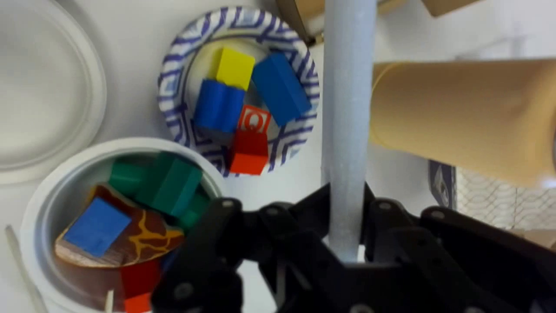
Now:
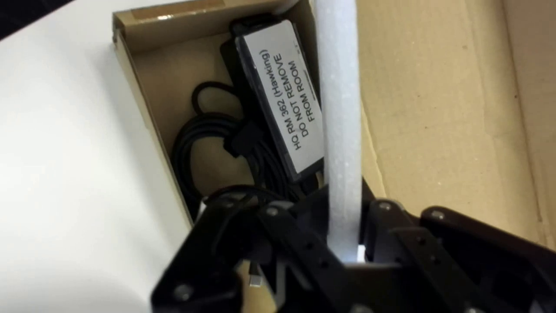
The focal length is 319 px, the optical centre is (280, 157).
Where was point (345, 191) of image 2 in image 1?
moved
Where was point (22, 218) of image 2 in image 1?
out of view
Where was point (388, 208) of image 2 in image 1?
on the gripper
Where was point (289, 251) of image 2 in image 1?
on the gripper
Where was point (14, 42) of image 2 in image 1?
out of view
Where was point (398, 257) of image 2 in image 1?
on the gripper
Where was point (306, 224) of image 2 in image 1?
on the gripper
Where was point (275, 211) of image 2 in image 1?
on the gripper
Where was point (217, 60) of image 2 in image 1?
out of view
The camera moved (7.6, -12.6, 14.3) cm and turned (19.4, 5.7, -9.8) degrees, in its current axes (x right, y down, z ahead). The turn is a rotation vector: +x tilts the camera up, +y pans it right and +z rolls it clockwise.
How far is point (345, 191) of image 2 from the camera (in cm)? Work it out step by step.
Same point in image 1: it moved, so can't triangulate
Estimated depth ≈ 12.8 cm
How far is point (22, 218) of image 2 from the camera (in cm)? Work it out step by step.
Same point in image 1: out of view, so can't triangulate
Estimated depth ≈ 17.8 cm
